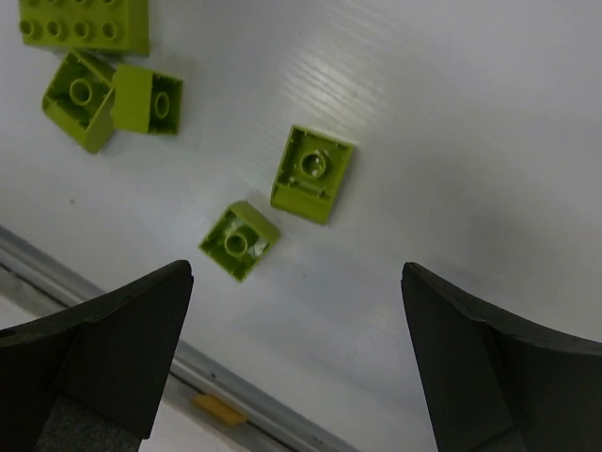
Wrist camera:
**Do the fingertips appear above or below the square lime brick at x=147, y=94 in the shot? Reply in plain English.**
The fingertips appear below the square lime brick at x=147, y=94 in the shot.

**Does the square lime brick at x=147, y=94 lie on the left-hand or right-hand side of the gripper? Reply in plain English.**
Relative to the gripper, the square lime brick at x=147, y=94 is on the left.

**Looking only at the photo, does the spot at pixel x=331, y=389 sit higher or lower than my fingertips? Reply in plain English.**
The spot at pixel x=331, y=389 is lower in the photo.

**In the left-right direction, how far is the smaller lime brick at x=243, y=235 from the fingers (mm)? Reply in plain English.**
The lateral offset of the smaller lime brick at x=243, y=235 from the gripper fingertips is 30 millimetres left.

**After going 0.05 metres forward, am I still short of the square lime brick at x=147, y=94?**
Yes.

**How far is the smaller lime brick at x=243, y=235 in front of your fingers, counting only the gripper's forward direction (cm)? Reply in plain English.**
The approach depth from the fingertips to the smaller lime brick at x=243, y=235 is about 4.0 centimetres.

